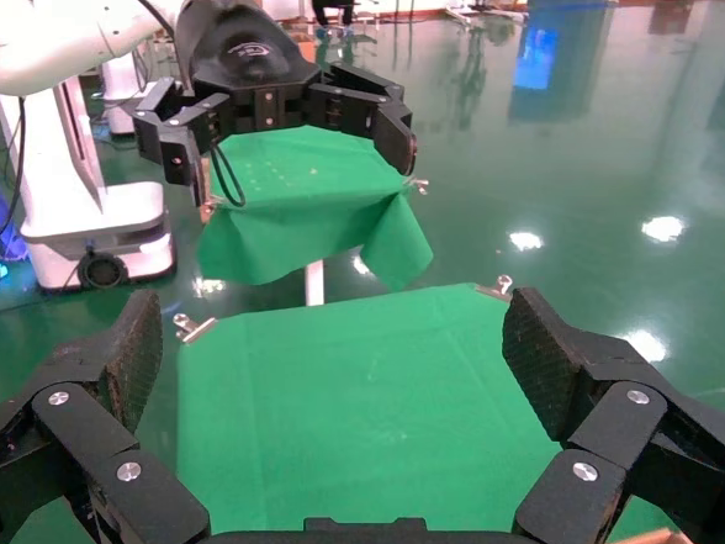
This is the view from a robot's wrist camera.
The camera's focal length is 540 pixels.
**Question:** Depth estimate for the surface at (396,346), please. I need it in m. Digits only.
**Answer:** 0.78

**Question:** Next, the distance between the surface at (684,507) and the surface at (117,476). I need it in m. Digits only.
**Answer:** 0.10

**Question:** How far away from the viewer does the surface at (532,156) sit, in m? Digits only.
**Answer:** 2.43

**Question:** Does the camera see the surface at (663,268) from a shorter distance than the surface at (684,507)? (Y/N)
**Answer:** N

**Question:** The surface at (117,476) further away than the surface at (514,184)? (Y/N)
**Answer:** N

